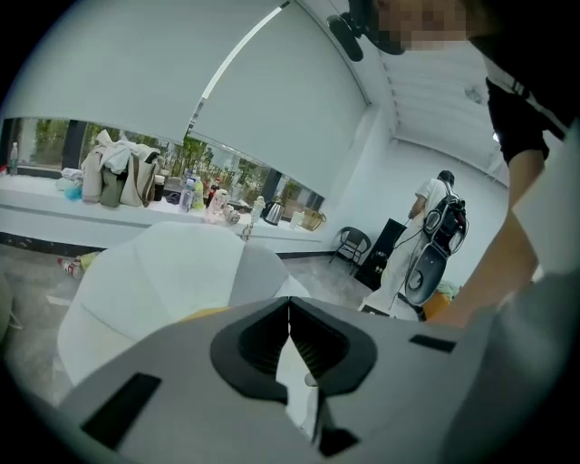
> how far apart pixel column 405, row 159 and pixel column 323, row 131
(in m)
1.89
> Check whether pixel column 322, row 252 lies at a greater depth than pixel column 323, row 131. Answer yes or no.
Yes.
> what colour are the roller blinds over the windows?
Pale grey-green
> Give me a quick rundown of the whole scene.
Fisheye view past a dark gripper in a white-walled room, with a large white rounded object just beyond the jaws. Behind it, a window ledge holds clothes, bottles and a kettle under lowered blinds. One person is close by at the upper right, and another stands further back wearing a bulky dark backpack-like rig.
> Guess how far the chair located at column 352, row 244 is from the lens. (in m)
2.28
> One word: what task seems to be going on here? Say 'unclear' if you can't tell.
Unclear
